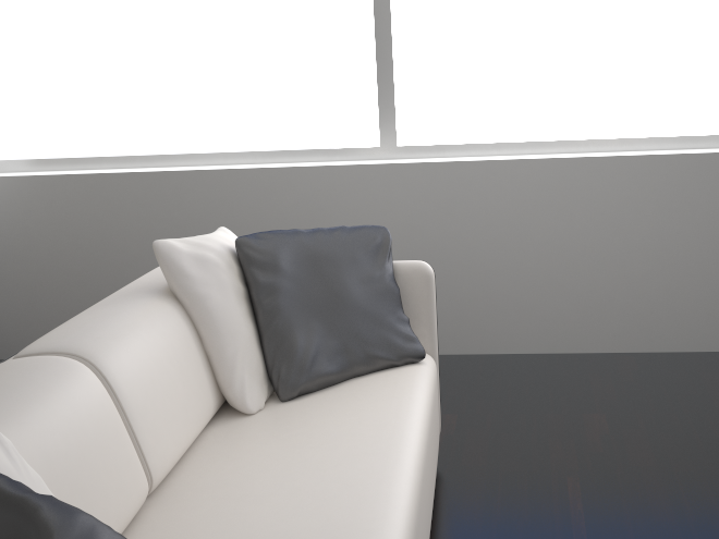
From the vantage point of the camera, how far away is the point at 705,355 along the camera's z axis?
4.09 m

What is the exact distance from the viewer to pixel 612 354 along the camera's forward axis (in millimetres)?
4188

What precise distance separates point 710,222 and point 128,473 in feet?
9.43

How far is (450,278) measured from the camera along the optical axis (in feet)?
14.0

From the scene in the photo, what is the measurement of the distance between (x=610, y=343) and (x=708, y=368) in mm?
447

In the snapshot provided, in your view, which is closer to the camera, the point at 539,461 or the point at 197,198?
the point at 539,461

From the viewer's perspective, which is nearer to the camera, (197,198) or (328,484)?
(328,484)

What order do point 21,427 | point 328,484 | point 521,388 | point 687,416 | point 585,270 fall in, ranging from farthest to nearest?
point 585,270 > point 521,388 > point 687,416 > point 328,484 > point 21,427

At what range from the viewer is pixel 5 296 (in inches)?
183

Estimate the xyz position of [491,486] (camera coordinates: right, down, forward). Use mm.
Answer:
(405, 656, 2962)

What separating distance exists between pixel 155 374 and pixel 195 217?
2.18m

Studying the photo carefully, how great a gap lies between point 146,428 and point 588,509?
1313 mm

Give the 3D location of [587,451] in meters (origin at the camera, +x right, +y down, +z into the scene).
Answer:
(0.75, 0.60, 3.17)

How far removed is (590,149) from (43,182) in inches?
98.9

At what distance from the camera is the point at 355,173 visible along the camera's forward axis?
424 cm

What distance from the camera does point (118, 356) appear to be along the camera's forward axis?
219cm

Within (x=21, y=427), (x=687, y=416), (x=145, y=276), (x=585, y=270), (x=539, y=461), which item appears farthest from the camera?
(x=585, y=270)

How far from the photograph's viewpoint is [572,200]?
411 centimetres

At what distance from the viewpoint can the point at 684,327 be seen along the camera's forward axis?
414cm

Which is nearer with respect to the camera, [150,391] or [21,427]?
[21,427]

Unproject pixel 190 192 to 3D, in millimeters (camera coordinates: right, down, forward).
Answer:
(-765, -353, 4385)

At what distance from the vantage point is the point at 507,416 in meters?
3.53

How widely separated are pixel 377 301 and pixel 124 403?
3.28 feet
